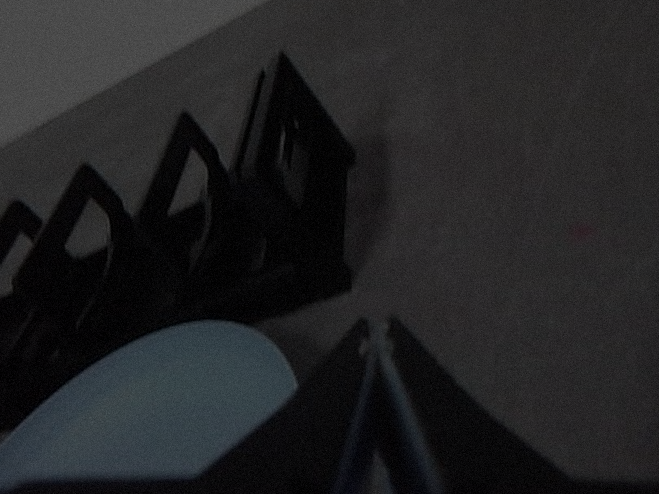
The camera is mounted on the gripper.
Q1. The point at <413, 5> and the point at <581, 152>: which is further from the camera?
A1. point at <413, 5>

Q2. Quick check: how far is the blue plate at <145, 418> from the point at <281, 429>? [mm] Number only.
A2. 272

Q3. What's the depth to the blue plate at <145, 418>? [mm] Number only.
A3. 346

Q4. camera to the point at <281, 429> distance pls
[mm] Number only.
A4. 91

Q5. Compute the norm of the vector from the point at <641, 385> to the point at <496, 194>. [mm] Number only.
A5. 127

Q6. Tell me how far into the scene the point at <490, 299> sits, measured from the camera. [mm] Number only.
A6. 294

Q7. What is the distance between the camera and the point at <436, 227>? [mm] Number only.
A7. 344

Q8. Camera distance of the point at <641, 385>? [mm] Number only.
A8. 231

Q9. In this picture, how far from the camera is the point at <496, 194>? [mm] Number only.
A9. 336

